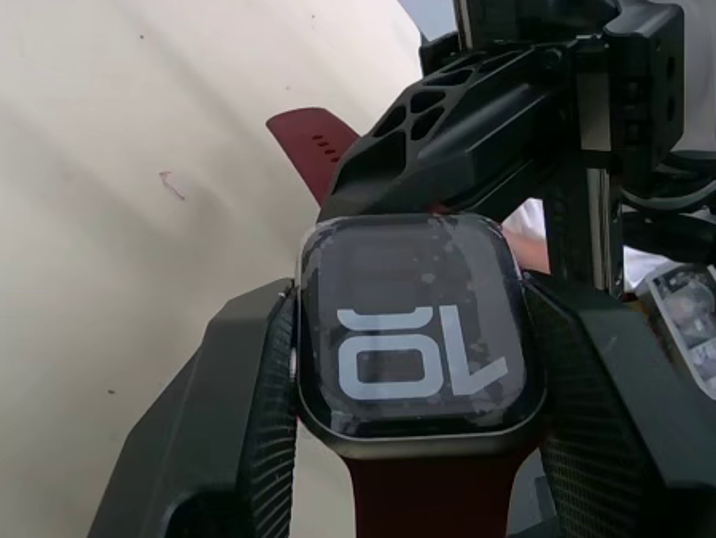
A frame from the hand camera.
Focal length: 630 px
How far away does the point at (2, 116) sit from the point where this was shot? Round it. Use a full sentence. Along the camera's viewing axis, the point at (2, 116) is 14 centimetres out.
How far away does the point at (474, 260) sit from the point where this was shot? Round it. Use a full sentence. Along the camera's viewing axis, the point at (474, 260) is 10 centimetres out.
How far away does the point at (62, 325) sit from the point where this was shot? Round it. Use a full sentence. Along the camera's viewing axis, the point at (62, 325) is 13 centimetres out.
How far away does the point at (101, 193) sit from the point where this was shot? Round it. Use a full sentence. Along the camera's viewing axis, the point at (101, 193) is 16 centimetres out.
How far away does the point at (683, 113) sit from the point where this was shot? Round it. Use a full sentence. Along the camera's viewing axis, the point at (683, 113) is 15 centimetres out.
